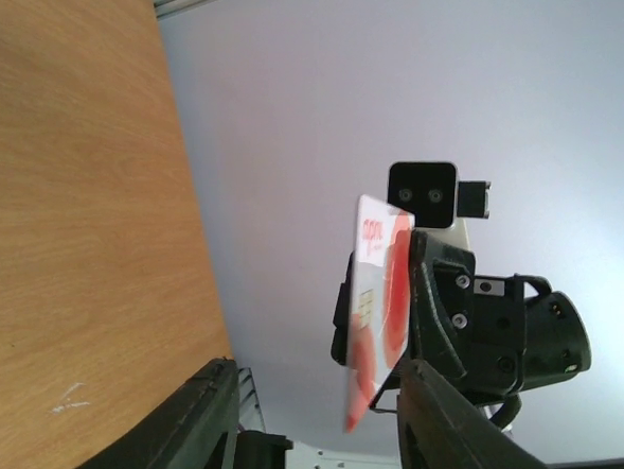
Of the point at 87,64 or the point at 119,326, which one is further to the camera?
the point at 87,64

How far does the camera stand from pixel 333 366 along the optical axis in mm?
778

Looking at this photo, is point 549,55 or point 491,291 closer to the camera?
point 491,291

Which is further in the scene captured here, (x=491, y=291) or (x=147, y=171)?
(x=147, y=171)

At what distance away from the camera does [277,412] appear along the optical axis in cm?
80.6

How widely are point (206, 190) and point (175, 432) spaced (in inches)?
30.28

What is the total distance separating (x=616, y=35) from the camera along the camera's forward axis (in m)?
0.667

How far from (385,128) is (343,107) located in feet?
0.280

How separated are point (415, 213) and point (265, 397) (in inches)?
26.15

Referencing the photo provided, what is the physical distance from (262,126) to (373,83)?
22.0cm

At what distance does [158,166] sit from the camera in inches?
25.88

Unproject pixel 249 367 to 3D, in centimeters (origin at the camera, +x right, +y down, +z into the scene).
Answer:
(-12.2, 26.0, 81.0)

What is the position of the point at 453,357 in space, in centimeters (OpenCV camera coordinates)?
(6.4, 5.5, 18.6)

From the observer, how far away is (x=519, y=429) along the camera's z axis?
2.349 feet

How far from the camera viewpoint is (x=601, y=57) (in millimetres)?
672

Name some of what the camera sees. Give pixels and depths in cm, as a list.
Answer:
- card (380, 312): 11.2 cm

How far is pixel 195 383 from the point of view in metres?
0.079

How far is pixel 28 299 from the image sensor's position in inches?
14.83
